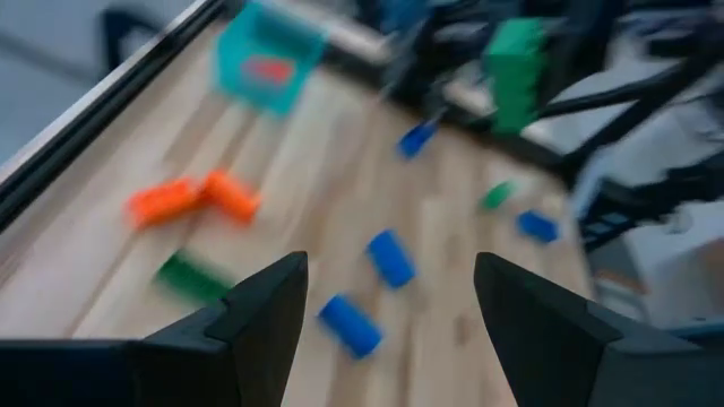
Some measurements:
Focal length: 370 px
Suppose this picture is shown in a mirrored, selfie-style preview. Does the blue block @ (351, 323) appear on the left or right side of the red-orange block @ (160, 204)?
A: left B: right
-> A
A box must be placed so both the blue block @ (351, 323) and the red-orange block @ (160, 204) are to its right in the image. Which one should it sit just beside, the blue block @ (351, 323) or the red-orange block @ (160, 204)?
A: the blue block B: the red-orange block
-> B
